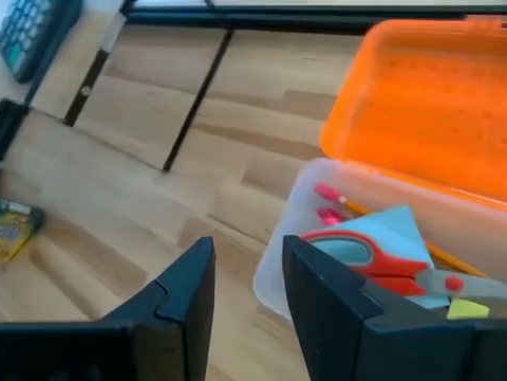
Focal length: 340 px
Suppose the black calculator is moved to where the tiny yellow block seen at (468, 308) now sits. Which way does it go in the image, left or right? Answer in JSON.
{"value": "right"}

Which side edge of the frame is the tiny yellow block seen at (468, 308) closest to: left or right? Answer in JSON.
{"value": "right"}

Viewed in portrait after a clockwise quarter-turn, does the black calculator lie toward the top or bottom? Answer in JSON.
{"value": "top"}

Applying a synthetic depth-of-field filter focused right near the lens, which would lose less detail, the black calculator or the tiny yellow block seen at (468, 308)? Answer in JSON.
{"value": "the tiny yellow block"}

